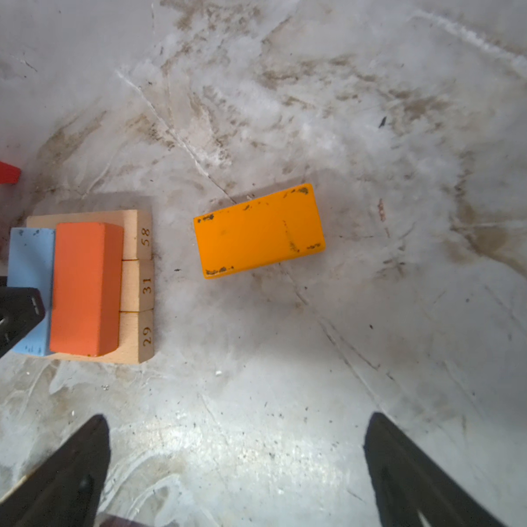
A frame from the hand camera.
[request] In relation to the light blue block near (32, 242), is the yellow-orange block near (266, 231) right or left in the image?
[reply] Right.
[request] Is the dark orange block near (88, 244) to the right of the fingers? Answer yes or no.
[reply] No.
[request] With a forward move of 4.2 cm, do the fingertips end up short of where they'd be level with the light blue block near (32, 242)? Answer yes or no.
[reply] Yes.
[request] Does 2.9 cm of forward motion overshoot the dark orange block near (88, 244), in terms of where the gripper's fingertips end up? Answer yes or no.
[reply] No.
